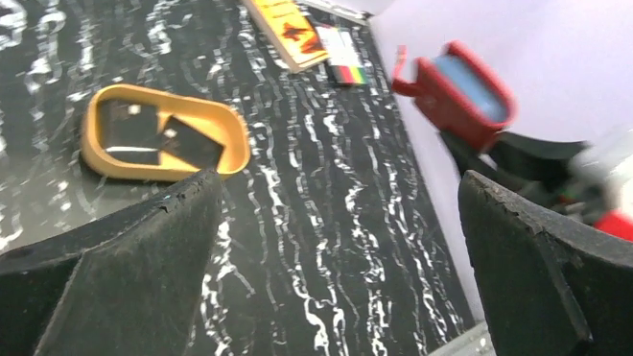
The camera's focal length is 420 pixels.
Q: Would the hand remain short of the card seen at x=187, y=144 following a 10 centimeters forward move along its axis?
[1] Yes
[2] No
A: [1] Yes
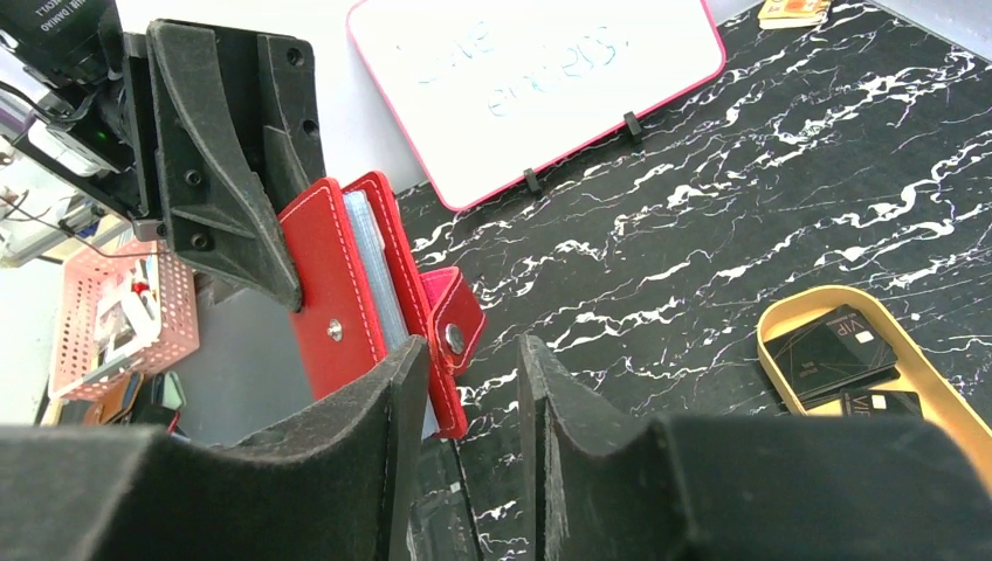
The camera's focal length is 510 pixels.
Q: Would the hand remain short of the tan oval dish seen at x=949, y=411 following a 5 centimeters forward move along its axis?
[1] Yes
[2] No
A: [1] Yes
